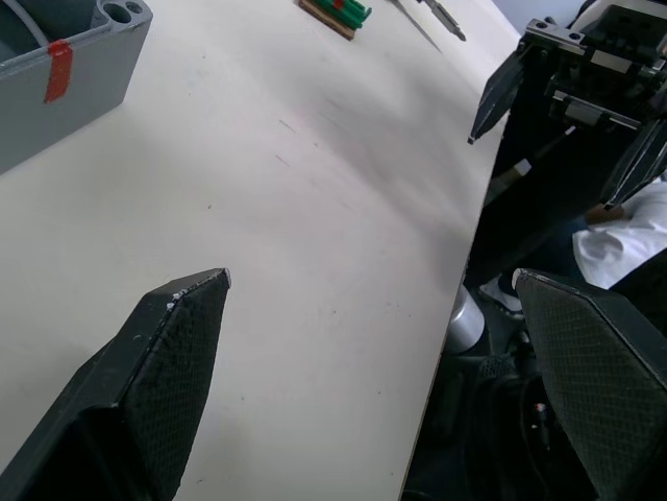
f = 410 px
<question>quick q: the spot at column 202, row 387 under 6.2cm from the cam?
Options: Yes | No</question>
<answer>No</answer>
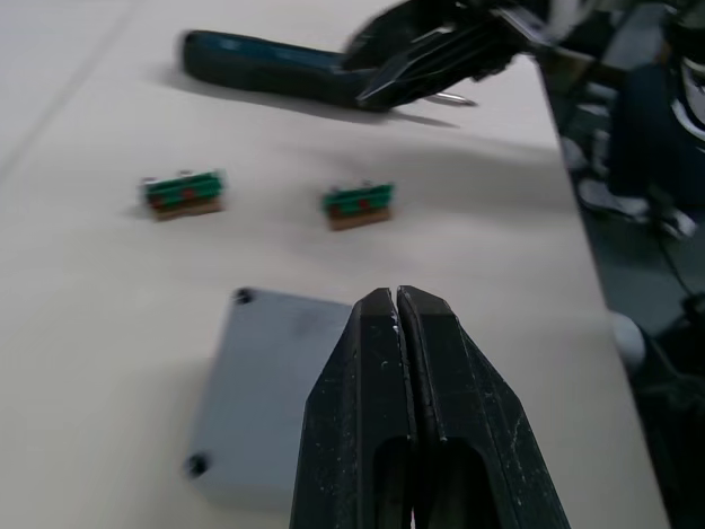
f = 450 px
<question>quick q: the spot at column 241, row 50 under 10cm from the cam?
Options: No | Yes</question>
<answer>No</answer>
